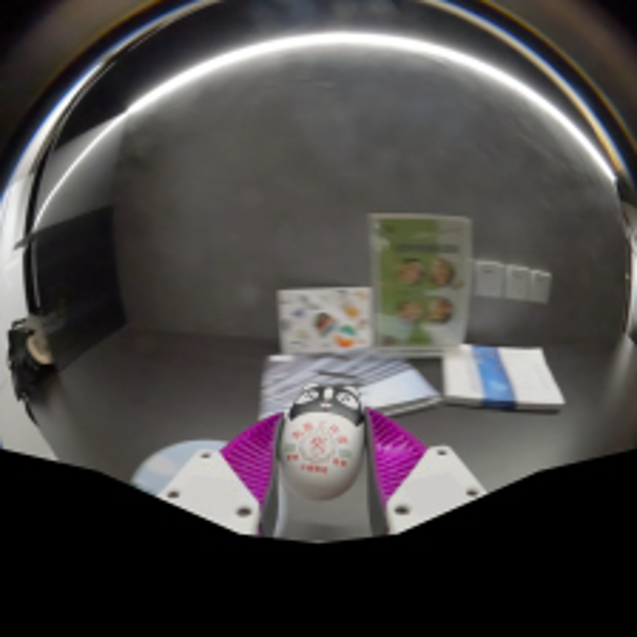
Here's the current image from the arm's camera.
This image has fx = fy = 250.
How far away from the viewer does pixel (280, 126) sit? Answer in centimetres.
48.0 cm

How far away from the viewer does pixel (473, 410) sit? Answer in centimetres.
36.7 cm

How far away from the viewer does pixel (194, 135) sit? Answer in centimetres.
50.5 cm

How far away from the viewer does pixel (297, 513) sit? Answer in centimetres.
22.3 cm

